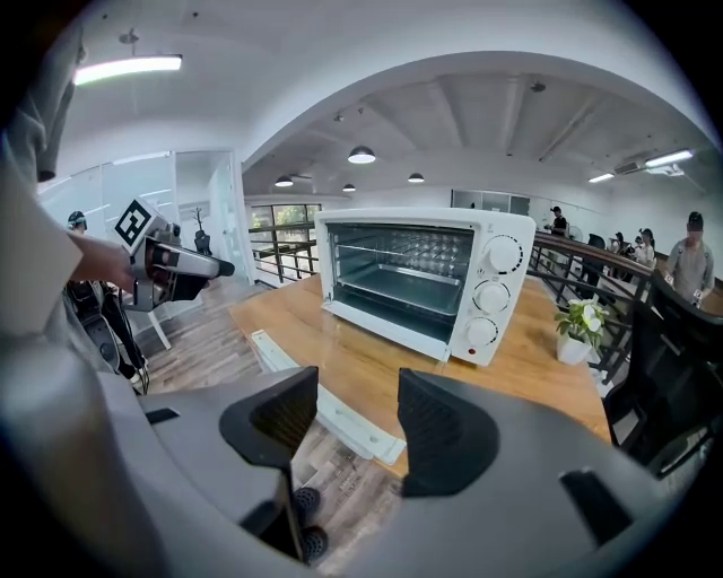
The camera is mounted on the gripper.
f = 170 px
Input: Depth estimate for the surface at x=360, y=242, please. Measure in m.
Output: ~0.507 m
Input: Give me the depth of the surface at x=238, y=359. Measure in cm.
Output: ~120.8 cm
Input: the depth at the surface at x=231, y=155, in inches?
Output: ~76.7 in
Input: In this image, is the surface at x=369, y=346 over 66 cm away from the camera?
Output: no
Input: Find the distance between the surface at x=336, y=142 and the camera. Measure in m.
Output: ~3.630 m
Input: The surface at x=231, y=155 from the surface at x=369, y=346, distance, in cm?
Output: ~349.0 cm
